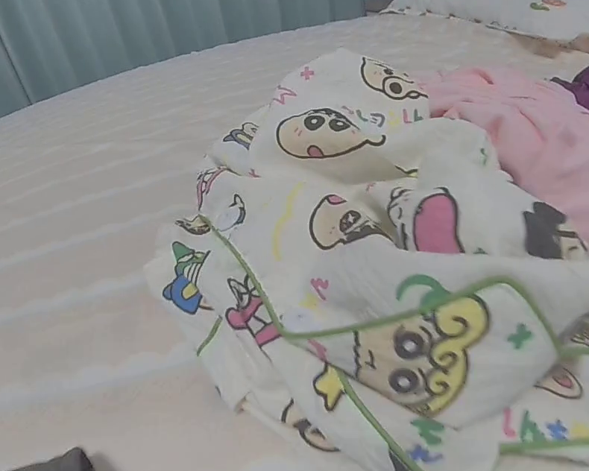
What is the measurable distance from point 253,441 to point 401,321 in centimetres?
8.4

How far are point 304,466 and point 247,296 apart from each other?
0.07 metres

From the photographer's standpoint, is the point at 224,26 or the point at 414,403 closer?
the point at 414,403

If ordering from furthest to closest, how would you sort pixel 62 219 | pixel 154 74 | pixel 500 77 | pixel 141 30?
pixel 141 30, pixel 154 74, pixel 62 219, pixel 500 77

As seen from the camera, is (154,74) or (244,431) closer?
(244,431)

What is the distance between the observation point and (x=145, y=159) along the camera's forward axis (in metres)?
0.41

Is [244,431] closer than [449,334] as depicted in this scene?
No

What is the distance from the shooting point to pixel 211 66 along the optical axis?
0.80m

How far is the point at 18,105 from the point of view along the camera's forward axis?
1.23 metres

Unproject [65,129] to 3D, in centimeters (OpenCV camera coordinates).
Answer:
(-39.8, -20.6, 61.6)

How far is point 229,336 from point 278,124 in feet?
0.36

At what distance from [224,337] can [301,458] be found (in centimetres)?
6.2

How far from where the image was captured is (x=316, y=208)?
0.573 feet

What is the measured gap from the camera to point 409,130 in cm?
18.3

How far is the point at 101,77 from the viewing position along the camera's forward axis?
1.30 m

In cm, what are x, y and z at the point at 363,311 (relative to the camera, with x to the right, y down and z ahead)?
(2.3, 2.4, 12.5)

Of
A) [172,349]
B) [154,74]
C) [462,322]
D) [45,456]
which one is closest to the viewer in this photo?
[462,322]

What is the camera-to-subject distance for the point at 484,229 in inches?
4.99

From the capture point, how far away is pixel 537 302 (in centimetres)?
10.8

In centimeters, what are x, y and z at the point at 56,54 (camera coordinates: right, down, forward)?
(-81.8, -69.9, 119.7)

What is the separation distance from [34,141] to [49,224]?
39.8 centimetres

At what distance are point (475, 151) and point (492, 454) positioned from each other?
0.380ft

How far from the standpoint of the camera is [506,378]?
0.11 m
